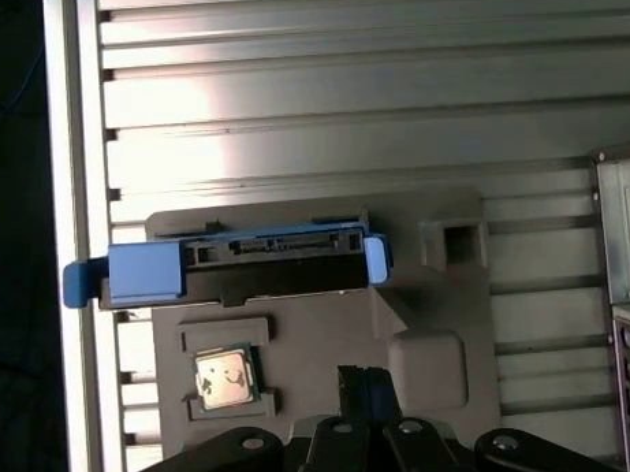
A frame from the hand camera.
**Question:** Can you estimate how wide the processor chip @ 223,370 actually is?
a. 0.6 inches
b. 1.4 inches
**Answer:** b. 1.4 inches

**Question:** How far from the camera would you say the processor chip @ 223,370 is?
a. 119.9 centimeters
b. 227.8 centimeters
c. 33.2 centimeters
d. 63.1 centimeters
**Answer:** c. 33.2 centimeters

